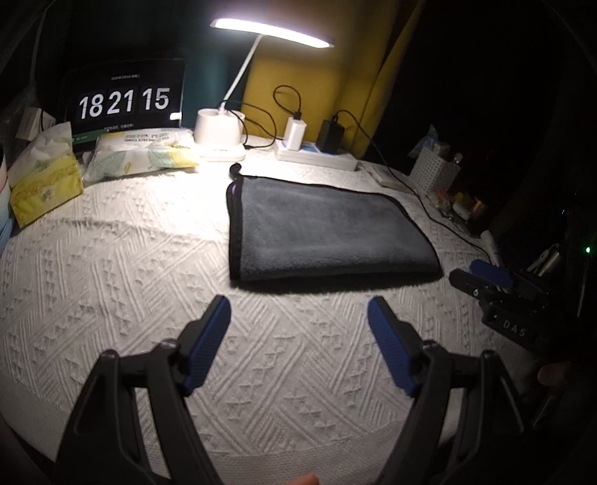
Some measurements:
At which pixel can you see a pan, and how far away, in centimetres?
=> This photo doesn't show any pan.
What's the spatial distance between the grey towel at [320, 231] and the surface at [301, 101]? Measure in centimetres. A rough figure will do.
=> Roughly 32 cm.
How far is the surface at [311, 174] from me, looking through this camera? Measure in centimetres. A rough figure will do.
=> The surface at [311, 174] sits about 42 cm away.
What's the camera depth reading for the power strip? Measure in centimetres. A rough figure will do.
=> About 45 cm.
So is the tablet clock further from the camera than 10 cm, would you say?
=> Yep.
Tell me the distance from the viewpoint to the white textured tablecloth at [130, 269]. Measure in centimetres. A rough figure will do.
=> Roughly 18 cm from the viewpoint.
